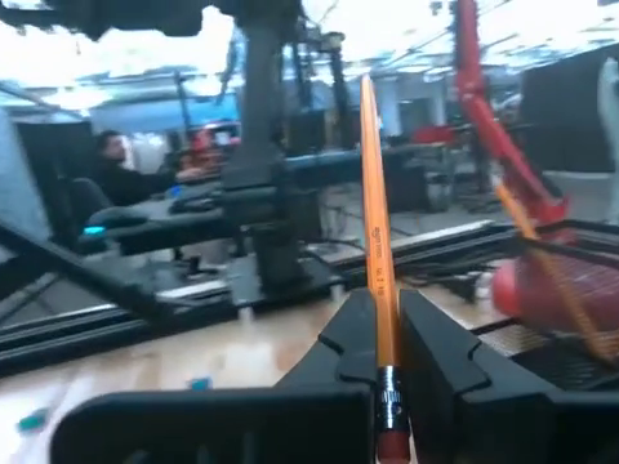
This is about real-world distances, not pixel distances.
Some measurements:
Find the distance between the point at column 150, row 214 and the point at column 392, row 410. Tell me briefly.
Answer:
97cm
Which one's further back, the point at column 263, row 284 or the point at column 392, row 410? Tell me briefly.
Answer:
The point at column 263, row 284, I'd say.
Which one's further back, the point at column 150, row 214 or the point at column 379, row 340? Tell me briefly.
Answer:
The farther one is the point at column 150, row 214.
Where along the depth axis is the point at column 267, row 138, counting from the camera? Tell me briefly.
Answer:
I'd say 49cm.
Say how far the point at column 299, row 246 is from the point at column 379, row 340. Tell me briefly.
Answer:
Estimated: 43cm.
